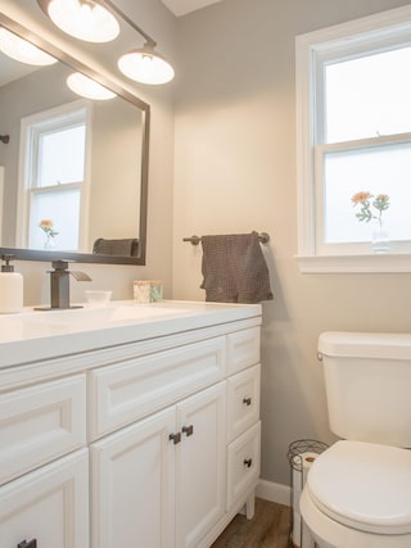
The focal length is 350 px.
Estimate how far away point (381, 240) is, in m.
1.560
